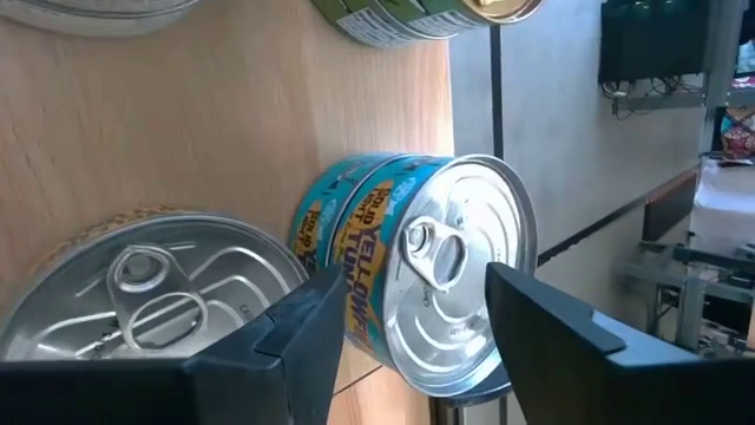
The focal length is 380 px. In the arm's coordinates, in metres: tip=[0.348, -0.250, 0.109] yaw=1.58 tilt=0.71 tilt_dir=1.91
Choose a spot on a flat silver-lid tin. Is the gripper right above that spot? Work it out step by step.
Flat silver-lid tin: pixel (148, 296)
Where the gripper would land: (400, 269)
Gap right in the picture ≈ -0.062 m
Gap up in the picture ≈ -0.002 m
Picture right, in the arm's axes = (cos(yaw), sin(yaw)) = (cos(1.58), sin(1.58)) = (-0.009, 1.000)
Picture up, in the arm's axes = (-sin(yaw), cos(yaw)) = (-1.000, -0.009)
Move = gap right × picture right + gap up × picture up = -0.062 × (-0.009, 1.000) + (-0.002) × (-1.000, -0.009) = (0.003, -0.062) m
New position = tip + move = (0.348, -0.250) + (0.003, -0.062) = (0.351, -0.312) m
Distance to move = √(0.003² + (-0.062)²) = 0.062 m
Lined up (within 0.02 m)? 0.062 ≥ 0.02, so no
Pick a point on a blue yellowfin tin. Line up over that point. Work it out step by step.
Blue yellowfin tin: pixel (407, 283)
Where the gripper would land: (400, 269)
Gap right in the picture ≈ 0.004 m
Gap up in the picture ≈ -0.005 m
Picture right, in the arm's axes = (cos(yaw), sin(yaw)) = (cos(1.58), sin(1.58)) = (-0.009, 1.000)
Picture up, in the arm's axes = (-sin(yaw), cos(yaw)) = (-1.000, -0.009)
Move = gap right × picture right + gap up × picture up = 0.004 × (-0.009, 1.000) + (-0.005) × (-1.000, -0.009) = (0.005, 0.004) m
New position = tip + move = (0.348, -0.250) + (0.005, 0.004) = (0.353, -0.246) m
Distance to move = √(0.005² + 0.004²) = 0.006 m
Lined up before moving (within 0.02 m)? 0.006 < 0.02, so yes
